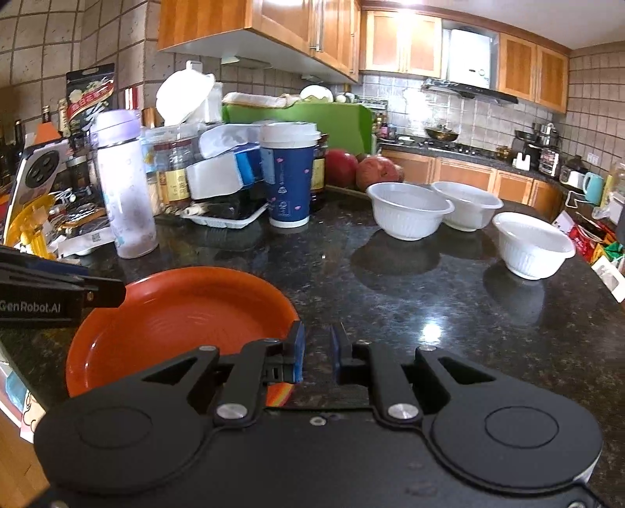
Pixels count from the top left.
What's the range from the camera to the point at (x=86, y=157)? [mm] Answer in JSON.
Answer:
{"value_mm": 649}
What's the range from the camera to the blue paper cup at (x=289, y=176)? [mm] Answer in JSON.
Answer:
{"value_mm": 407}
What's the range from the camera to the point at (x=399, y=224)? [mm] Answer in JSON.
Answer:
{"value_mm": 398}
What's the range from the camera to the point at (x=284, y=78)? [mm] Answer in JSON.
Answer:
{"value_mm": 1739}
What's the range from the camera to the point at (x=568, y=211)? [mm] Answer in JSON.
Answer:
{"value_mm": 1848}
What's the range from the camera to the point at (x=100, y=130)? [mm] Answer in JSON.
Answer:
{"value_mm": 266}
Depth-wise, which is further back, the point at (x=297, y=211) or the point at (x=429, y=47)? Answer in JSON.
Answer:
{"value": "point at (x=429, y=47)"}
